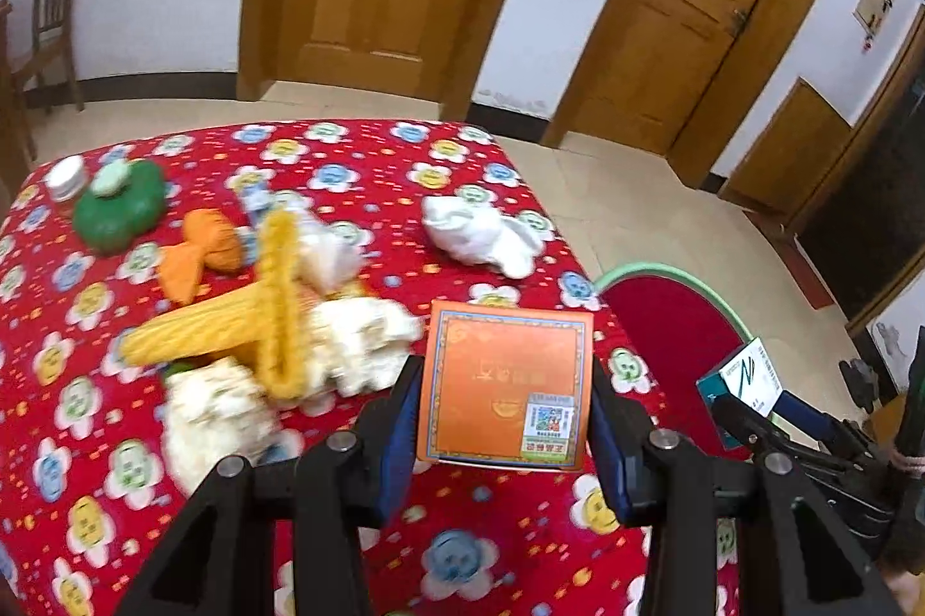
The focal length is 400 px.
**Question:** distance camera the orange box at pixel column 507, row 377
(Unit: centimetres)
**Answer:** Roughly 10.0 cm.

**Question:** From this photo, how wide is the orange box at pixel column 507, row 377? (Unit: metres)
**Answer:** Roughly 0.044 m.

